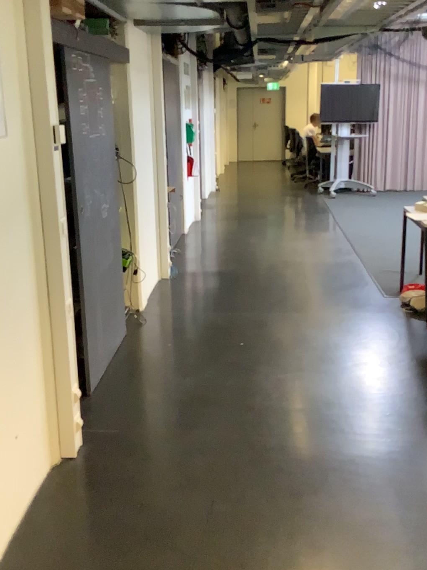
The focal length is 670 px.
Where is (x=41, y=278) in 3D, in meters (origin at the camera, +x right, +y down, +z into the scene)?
(-0.74, -0.03, 2.87)

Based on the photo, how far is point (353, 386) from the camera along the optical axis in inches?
150

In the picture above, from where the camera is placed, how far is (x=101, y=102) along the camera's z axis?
379 centimetres

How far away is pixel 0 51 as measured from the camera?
7.84 ft

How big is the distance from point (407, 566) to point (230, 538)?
2.10ft

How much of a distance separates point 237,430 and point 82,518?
3.12 ft

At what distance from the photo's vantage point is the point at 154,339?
15.3 ft

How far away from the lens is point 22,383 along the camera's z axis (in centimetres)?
267

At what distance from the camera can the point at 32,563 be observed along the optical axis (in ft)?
7.93

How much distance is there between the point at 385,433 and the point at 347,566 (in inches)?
39.8

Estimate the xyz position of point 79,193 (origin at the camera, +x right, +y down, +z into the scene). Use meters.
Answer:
(-0.74, -0.50, 3.65)

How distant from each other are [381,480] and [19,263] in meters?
1.77

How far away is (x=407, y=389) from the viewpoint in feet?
12.3

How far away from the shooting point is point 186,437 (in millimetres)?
3310

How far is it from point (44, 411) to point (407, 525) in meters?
1.57

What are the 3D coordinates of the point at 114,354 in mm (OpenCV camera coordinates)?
(-632, 442, 4255)

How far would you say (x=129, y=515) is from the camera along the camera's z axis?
8.82 feet

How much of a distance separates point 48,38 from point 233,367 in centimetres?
223
